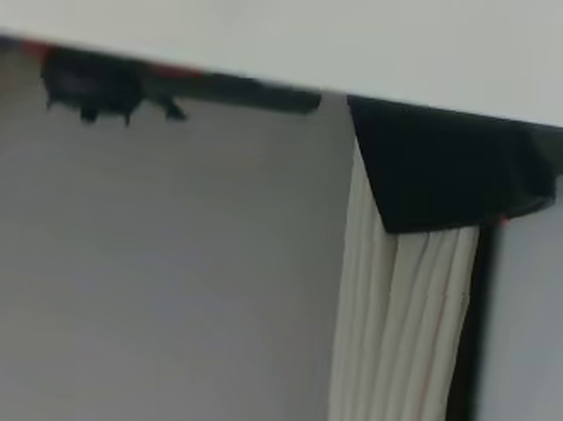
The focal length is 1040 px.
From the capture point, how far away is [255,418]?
1.160m

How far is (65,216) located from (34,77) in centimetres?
15.5

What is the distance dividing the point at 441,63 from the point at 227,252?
0.705 meters

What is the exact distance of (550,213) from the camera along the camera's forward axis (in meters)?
0.886

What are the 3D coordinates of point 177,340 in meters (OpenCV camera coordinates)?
(-0.115, 0.145, 1.155)

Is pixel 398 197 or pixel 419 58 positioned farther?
pixel 398 197

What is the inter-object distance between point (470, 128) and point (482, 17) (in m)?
0.487

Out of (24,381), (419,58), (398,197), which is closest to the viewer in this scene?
(419,58)

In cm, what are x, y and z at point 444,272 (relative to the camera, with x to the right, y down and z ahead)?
(16.5, 6.3, 104.5)

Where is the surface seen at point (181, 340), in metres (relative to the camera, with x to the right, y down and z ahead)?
(-0.111, 0.145, 1.155)

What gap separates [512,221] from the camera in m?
0.967

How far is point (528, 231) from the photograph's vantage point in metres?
0.930

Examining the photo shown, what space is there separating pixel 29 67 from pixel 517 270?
0.566 metres

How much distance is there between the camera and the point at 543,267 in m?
0.897

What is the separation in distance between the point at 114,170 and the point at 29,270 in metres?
0.142

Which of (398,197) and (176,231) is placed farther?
(176,231)

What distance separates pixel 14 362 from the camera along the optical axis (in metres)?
1.134

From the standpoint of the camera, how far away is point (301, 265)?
3.841 feet

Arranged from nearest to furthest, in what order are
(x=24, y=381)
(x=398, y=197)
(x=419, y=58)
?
(x=419, y=58) → (x=398, y=197) → (x=24, y=381)

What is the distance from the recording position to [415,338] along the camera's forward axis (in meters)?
1.068

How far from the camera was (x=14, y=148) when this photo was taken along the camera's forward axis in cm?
113.9

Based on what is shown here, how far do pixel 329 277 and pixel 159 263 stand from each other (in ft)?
0.627
